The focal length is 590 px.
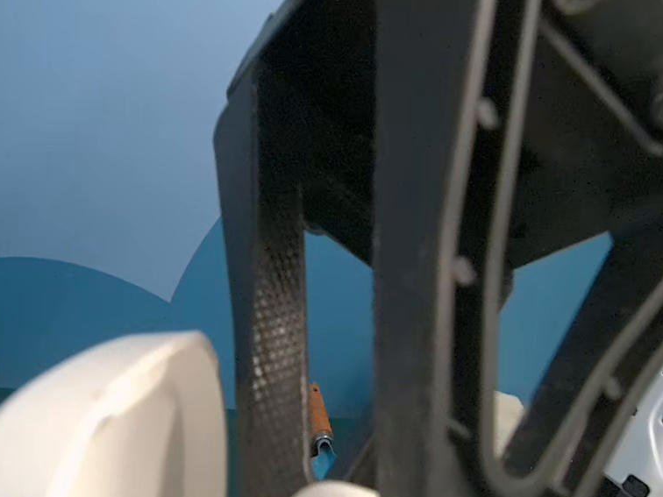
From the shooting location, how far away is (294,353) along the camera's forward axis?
0.09 meters

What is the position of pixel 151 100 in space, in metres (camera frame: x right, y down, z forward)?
(-0.158, -0.117, 0.536)

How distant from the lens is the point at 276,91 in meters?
0.11

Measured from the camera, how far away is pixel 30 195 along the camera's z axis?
1.782 feet

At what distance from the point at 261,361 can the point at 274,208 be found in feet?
0.09

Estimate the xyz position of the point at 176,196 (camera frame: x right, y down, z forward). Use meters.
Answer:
(-0.145, -0.041, 0.565)

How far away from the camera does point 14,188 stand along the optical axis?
540 mm

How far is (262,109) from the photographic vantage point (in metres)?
0.11

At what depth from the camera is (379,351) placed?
6.8 centimetres

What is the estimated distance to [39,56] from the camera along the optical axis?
0.51m

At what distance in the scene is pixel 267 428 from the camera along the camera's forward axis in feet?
0.26

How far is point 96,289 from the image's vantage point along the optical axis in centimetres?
57.7

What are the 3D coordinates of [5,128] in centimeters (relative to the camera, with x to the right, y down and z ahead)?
(-27.8, -9.2, 52.3)
